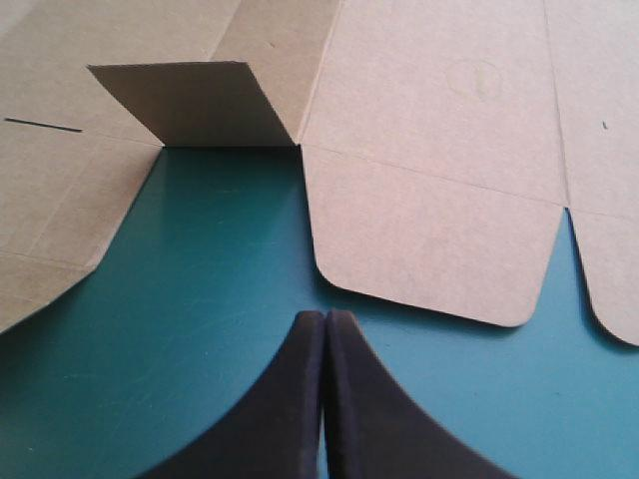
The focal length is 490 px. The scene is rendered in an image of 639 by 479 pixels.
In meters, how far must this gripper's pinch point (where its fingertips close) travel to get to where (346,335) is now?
0.021

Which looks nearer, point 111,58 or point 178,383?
point 178,383

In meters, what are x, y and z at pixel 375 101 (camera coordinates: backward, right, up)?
(-0.380, 0.044, 0.089)

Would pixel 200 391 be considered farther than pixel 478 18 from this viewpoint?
No

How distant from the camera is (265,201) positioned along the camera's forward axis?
0.325m

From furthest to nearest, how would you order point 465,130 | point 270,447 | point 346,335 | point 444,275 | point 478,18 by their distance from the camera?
1. point 478,18
2. point 465,130
3. point 444,275
4. point 346,335
5. point 270,447

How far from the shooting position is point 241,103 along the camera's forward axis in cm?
28.6

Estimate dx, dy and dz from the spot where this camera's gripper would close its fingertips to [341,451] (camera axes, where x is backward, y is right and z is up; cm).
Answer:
(5.2, 0.2, -0.1)

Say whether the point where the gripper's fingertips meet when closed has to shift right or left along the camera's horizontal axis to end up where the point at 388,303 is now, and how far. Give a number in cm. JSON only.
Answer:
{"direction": "right", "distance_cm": 3.9}

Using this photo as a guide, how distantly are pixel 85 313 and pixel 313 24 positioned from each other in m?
0.302

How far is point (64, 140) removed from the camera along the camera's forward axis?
350mm

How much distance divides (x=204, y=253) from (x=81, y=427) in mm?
109

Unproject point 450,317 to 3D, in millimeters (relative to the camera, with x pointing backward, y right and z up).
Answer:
(-282, 75, -58)

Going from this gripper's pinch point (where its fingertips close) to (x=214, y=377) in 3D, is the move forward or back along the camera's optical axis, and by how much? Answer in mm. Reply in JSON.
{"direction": "forward", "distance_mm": 136}

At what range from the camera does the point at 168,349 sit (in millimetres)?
266

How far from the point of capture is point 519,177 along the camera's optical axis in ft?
1.127

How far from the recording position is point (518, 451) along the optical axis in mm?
244

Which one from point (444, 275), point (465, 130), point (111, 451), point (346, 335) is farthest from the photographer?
point (465, 130)

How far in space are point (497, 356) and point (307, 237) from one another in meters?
0.129

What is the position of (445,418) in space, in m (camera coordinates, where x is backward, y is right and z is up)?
(-0.251, 0.064, -0.102)

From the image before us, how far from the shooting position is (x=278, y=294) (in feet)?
0.941

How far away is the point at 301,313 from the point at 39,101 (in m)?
0.345

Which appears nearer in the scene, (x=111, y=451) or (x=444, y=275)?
(x=111, y=451)

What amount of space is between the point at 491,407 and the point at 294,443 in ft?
0.723

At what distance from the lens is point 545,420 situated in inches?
9.95

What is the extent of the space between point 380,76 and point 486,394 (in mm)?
252

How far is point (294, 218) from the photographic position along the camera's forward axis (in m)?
0.318
